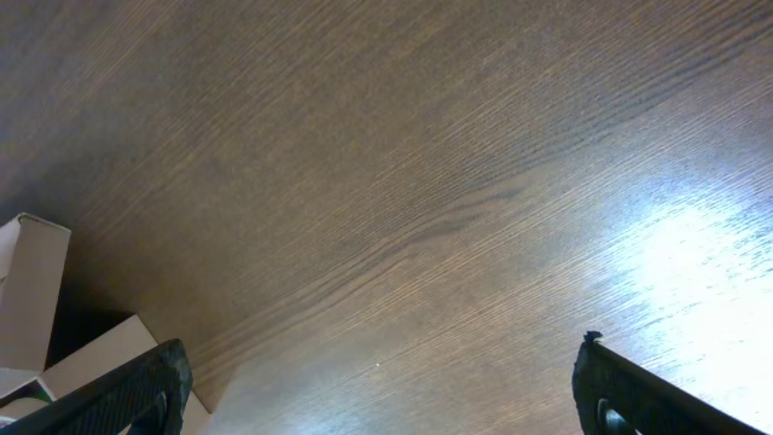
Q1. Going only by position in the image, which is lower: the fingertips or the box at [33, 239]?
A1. the fingertips

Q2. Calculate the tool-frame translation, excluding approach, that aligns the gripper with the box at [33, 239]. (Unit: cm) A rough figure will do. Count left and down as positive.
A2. (31, 9)

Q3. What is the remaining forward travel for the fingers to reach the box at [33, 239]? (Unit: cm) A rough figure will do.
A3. 23

